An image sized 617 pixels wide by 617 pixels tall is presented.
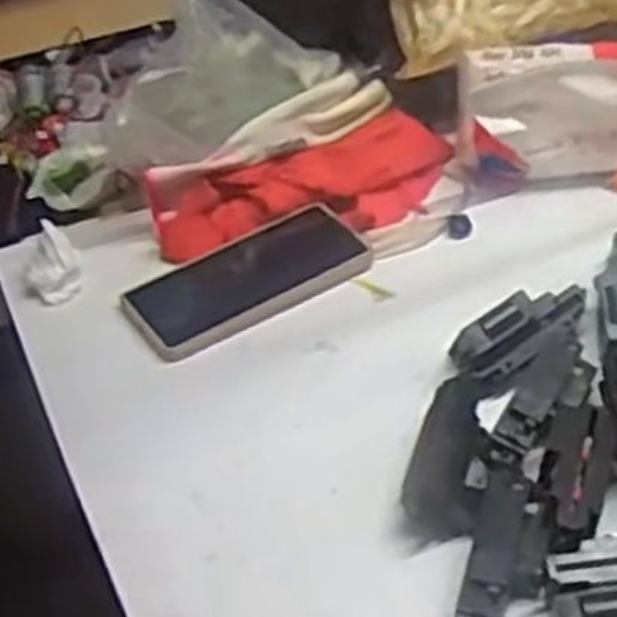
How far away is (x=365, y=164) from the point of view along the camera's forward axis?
826 millimetres

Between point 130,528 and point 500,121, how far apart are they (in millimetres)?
381

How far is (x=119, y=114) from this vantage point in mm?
753

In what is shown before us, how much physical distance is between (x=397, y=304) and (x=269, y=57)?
25.3 centimetres

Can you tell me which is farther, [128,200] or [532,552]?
[128,200]

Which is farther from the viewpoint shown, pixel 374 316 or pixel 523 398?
pixel 374 316

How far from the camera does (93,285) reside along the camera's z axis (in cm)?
78.3

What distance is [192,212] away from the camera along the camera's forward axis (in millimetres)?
804

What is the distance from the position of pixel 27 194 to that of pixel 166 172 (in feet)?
0.367

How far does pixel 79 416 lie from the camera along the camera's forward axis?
2.227ft

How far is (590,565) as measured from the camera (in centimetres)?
53.8

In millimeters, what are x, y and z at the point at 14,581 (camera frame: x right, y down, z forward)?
(-316, 295, 1229)

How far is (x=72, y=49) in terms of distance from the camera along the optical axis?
0.891m

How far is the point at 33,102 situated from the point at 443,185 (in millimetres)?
322

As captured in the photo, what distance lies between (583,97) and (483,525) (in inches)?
13.65

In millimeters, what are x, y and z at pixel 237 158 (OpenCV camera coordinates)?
(-51, -109, 805)

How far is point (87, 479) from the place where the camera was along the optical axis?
2.097ft

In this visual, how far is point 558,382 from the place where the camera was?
641mm

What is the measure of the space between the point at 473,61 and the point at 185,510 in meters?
0.380

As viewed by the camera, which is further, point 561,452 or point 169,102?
point 169,102

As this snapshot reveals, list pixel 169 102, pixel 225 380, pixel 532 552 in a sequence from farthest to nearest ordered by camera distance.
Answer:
pixel 169 102, pixel 225 380, pixel 532 552

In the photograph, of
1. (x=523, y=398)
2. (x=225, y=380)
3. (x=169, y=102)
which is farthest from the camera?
(x=169, y=102)

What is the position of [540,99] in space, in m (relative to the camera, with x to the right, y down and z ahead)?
(0.167, -0.151, 0.783)
